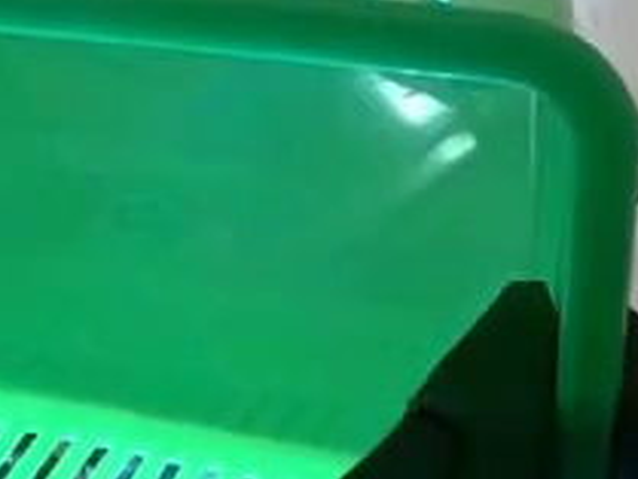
Q1. Does the spot at (x=502, y=111) appear closer to the camera than the spot at (x=554, y=315) in this picture? (yes/no)
A1. No.

Q2. If I'm looking through this camera, how far away is the spot at (x=261, y=437)? Answer in mm. No need to be exact.
A2. 179

Q3. Figure out whether the spot at (x=404, y=352) or the spot at (x=615, y=471) is nearer the camera.
A3. spot at (x=615, y=471)

Q4. From the viewpoint of this shot, is the spot at (x=370, y=13) under 100 mm away? (yes/no)
A4. Yes.

Q5. Where along the depth axis is the spot at (x=413, y=468), counting from the camera? Answer in mm. No need to be exact.
A5. 67

